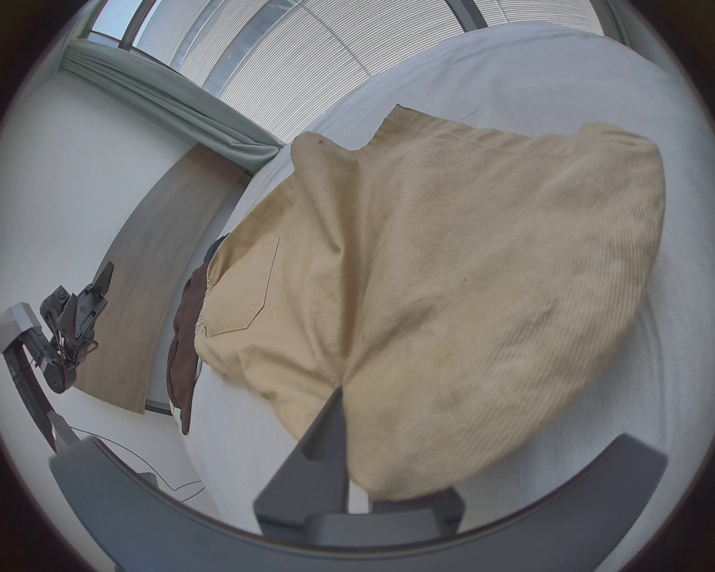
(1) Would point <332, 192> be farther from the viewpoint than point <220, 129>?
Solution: No
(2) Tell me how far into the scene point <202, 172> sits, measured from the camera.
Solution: 86.8 cm
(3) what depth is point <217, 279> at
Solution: 30.0 cm
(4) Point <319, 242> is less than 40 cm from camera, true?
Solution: Yes
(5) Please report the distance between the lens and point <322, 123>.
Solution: 58.5 cm
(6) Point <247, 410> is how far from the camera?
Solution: 16.0 cm
